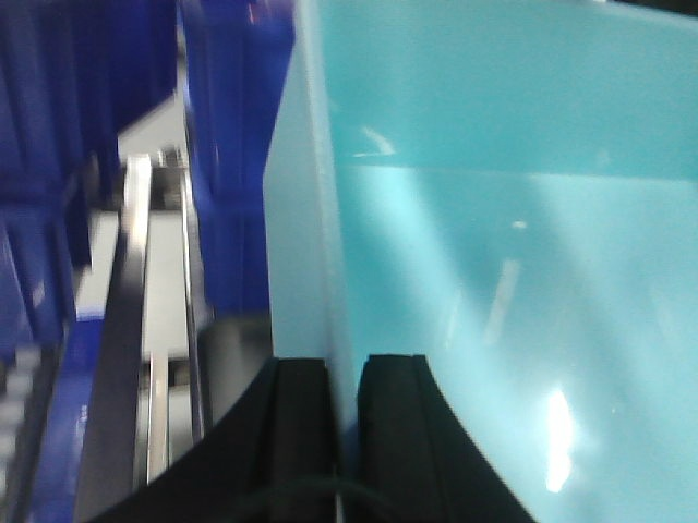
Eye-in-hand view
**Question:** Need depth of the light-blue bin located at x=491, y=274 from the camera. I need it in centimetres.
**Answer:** 24.0 cm

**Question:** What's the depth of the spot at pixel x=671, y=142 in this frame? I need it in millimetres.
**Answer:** 273 mm

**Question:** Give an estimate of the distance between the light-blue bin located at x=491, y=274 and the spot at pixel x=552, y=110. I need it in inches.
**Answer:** 3.2 in

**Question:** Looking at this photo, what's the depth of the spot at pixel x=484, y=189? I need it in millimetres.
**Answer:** 258 mm

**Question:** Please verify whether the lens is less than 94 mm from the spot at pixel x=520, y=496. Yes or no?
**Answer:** no

